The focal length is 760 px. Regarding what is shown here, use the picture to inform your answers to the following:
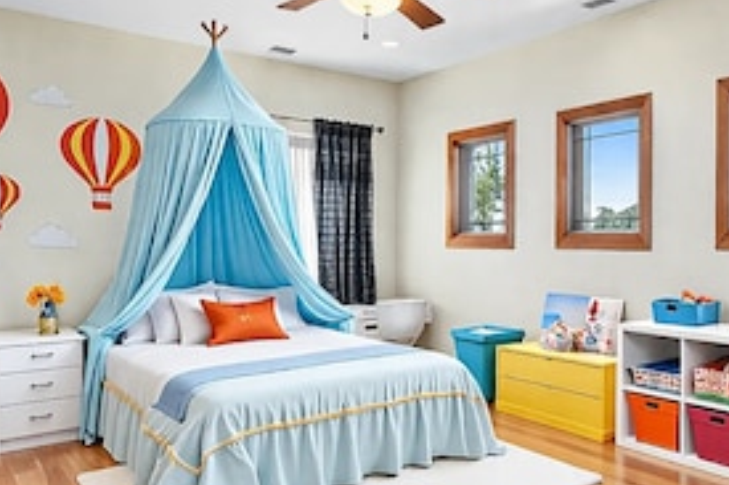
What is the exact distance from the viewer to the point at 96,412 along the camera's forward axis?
4902 mm

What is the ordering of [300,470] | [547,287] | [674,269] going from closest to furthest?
[300,470], [674,269], [547,287]

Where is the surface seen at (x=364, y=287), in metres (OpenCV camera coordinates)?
(0.06, 0.38, 6.60)

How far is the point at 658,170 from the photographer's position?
14.4ft

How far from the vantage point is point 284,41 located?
228 inches

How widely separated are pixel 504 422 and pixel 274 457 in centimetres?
187

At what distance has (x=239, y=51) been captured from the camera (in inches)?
242

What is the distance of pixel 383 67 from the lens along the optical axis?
6.44 metres

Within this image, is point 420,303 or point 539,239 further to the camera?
point 420,303

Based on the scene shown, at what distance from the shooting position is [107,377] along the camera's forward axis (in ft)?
15.8

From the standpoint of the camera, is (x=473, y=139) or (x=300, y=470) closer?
(x=300, y=470)

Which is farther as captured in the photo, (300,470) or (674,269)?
(674,269)

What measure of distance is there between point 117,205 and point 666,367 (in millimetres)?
3884

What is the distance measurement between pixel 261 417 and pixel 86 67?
10.5 ft

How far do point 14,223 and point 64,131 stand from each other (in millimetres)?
671

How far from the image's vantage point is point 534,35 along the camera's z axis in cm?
534

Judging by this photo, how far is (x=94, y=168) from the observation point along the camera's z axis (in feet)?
18.7

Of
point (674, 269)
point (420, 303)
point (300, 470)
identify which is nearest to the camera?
point (300, 470)

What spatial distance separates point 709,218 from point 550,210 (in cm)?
138

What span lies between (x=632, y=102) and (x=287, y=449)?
289 centimetres

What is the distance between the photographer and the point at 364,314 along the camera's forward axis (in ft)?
20.5

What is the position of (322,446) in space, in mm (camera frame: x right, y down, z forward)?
(-158, 941, 3632)

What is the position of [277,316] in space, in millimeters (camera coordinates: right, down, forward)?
(-500, 478, 5138)
